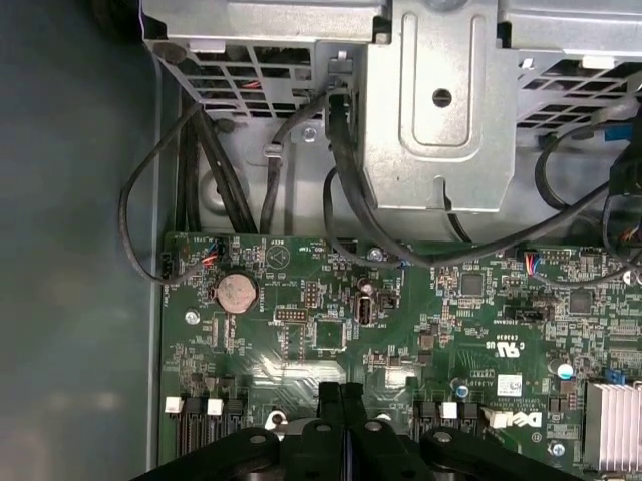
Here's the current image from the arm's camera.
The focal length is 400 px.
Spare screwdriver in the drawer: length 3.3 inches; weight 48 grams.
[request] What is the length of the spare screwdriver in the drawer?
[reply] The spare screwdriver is 3.3 inches long.
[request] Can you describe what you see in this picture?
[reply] My black gripper is at the bottom edge, over an opened computer chassis with a green Dell circuit board, a round coin battery, black cables and silver metal brackets.
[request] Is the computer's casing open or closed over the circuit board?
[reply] The casing is open, leaving the circuit board exposed.
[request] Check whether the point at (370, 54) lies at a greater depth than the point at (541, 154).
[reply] no
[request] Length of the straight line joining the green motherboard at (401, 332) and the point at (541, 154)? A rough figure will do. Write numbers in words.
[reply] twelve centimetres
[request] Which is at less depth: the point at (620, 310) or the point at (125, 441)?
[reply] the point at (125, 441)
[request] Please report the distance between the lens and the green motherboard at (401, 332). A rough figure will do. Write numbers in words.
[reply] twenty-one centimetres
